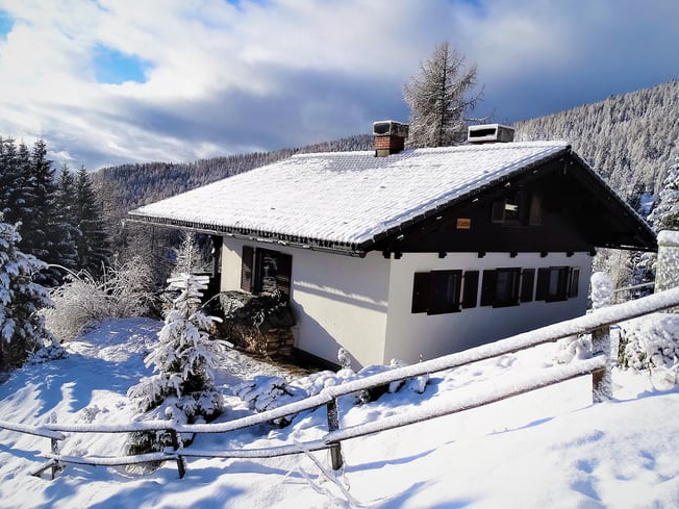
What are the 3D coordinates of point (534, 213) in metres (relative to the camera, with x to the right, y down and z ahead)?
(5.10, -1.06, 11.64)

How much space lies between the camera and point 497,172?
9613mm

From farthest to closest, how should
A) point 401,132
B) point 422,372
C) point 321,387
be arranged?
1. point 401,132
2. point 321,387
3. point 422,372

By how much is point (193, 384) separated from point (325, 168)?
992cm

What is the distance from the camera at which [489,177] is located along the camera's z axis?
31.0ft

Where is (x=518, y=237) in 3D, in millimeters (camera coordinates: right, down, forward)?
(4570, -428, 11398)

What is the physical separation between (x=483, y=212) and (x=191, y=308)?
6961 millimetres

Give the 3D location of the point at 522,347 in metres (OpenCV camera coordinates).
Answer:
(1.48, 0.75, 3.61)

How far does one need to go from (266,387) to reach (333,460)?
315 centimetres

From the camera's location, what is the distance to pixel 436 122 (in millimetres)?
24580

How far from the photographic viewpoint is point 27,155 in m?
29.9

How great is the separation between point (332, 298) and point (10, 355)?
7933 mm

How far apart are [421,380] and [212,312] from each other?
8601 mm

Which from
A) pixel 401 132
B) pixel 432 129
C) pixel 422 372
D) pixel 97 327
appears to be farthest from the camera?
pixel 432 129

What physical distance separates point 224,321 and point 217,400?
5262 mm

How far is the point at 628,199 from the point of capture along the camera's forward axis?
43062mm

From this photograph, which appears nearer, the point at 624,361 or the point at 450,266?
the point at 624,361

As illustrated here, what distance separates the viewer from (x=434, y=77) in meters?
24.5

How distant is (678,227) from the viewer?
16.3 meters

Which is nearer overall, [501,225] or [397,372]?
[397,372]

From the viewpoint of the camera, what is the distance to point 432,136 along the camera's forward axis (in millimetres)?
24376

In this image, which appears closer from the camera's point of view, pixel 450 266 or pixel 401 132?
pixel 450 266

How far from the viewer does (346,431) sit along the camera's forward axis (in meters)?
4.35
